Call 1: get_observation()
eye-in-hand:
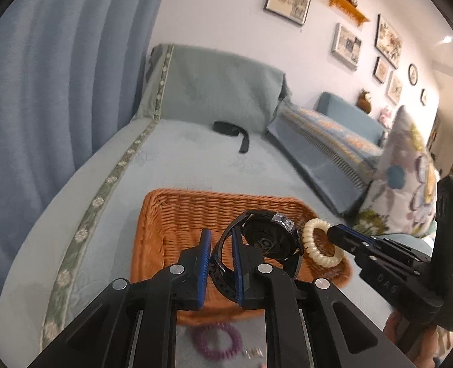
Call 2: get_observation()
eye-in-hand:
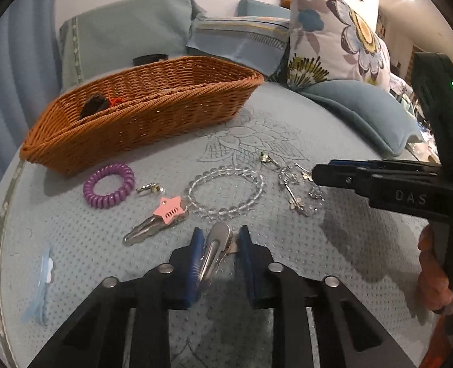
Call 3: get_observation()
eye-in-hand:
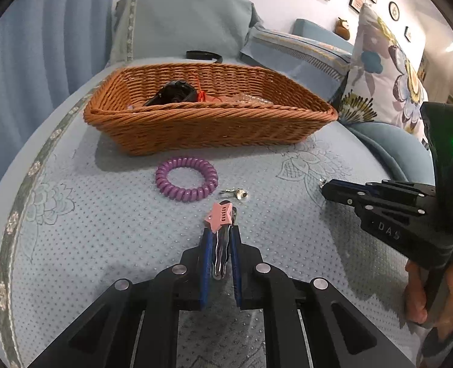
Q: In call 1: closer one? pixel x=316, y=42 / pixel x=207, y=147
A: pixel x=207, y=147
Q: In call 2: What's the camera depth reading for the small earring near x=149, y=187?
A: 15.2 cm
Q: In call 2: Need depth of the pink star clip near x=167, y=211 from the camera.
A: 12.8 cm
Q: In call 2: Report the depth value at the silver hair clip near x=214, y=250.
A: 11.1 cm
